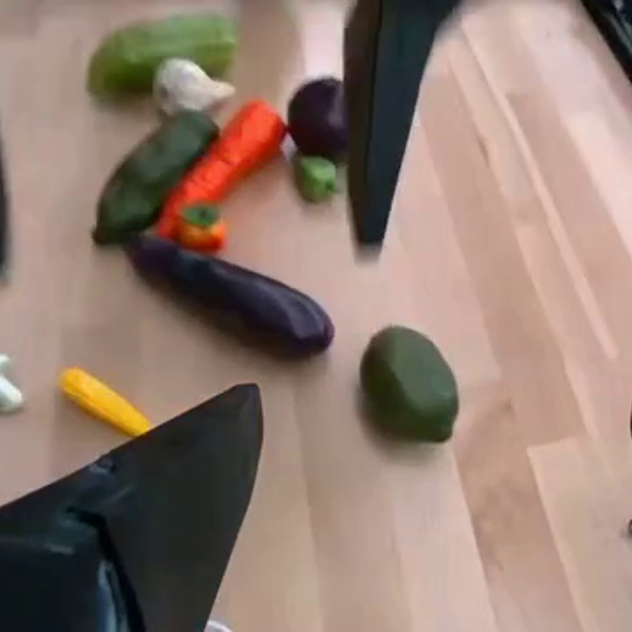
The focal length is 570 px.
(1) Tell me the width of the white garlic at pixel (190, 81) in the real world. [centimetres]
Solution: 5.5 cm.
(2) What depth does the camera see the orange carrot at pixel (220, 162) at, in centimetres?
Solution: 42.5 cm.
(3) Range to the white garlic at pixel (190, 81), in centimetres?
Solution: 44.7 cm.
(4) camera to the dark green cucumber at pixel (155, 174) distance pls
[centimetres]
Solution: 41.0 cm.
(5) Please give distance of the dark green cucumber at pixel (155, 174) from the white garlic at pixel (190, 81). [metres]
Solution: 0.091 m.
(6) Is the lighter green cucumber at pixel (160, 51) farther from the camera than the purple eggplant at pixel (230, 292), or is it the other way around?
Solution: The lighter green cucumber.
